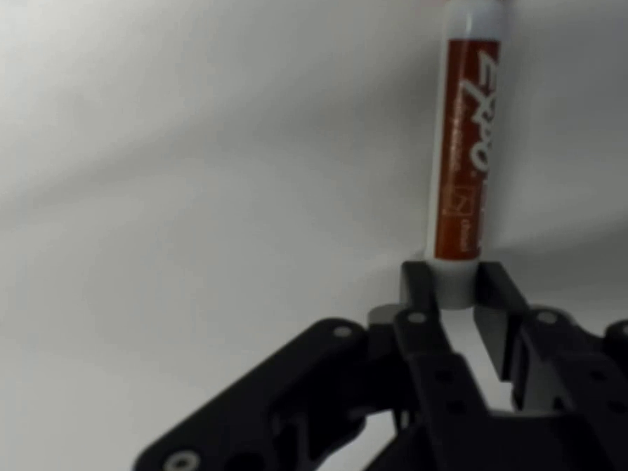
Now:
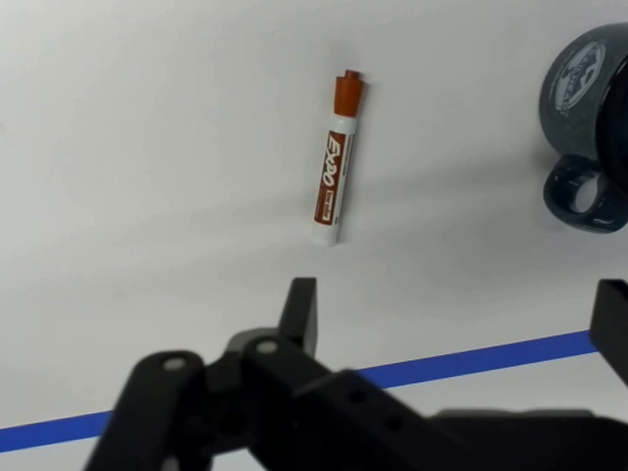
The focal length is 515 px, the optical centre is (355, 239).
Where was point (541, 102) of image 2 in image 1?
out of view
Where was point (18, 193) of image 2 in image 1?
out of view
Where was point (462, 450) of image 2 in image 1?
on the gripper
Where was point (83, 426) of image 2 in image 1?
out of view
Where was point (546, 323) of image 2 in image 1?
out of view
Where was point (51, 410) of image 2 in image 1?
out of view
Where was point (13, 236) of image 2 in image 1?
out of view
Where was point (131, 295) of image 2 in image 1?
out of view
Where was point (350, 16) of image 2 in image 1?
out of view
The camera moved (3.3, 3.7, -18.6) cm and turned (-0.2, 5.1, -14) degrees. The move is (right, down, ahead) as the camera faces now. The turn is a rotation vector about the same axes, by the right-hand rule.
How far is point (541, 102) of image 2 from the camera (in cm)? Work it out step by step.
In image 1: out of view, so can't triangulate
Depth by eye ≈ 34.8 cm
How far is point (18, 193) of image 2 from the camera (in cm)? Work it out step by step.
In image 1: out of view, so can't triangulate
Depth by eye ≈ 35.1 cm
